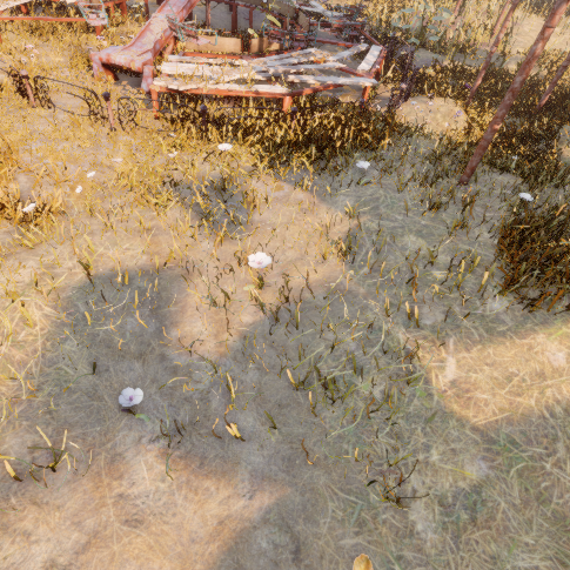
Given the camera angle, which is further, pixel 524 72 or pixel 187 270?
pixel 524 72

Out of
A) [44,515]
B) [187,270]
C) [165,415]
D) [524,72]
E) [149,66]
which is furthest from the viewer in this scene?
[149,66]

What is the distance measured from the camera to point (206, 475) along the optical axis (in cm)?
348

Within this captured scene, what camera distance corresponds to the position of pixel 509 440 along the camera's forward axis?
3.91 meters

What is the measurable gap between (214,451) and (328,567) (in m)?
1.41

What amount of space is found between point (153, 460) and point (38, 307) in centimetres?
244

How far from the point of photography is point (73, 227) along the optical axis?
18.8 ft

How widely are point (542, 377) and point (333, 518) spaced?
2.98 m

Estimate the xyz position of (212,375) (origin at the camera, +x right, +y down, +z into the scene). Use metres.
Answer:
(-0.87, 1.08, 4.38)

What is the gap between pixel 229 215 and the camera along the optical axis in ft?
20.8

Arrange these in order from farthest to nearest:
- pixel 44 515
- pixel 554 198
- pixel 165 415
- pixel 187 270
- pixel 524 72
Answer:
pixel 554 198, pixel 524 72, pixel 187 270, pixel 165 415, pixel 44 515

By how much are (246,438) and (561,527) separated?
116 inches

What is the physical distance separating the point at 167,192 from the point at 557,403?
6087 millimetres

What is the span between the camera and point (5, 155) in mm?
6479

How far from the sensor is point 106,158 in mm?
7423

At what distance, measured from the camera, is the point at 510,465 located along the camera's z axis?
3.73 meters

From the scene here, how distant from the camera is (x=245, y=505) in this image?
10.9ft

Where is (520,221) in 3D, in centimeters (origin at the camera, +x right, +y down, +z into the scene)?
(358, -95, 597)

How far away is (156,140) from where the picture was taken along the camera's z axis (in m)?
8.26

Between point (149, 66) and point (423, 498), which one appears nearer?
point (423, 498)

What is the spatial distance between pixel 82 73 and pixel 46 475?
10458 mm

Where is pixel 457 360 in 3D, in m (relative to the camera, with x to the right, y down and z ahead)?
(2.05, 0.91, 4.56)

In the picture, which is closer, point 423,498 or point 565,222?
point 423,498
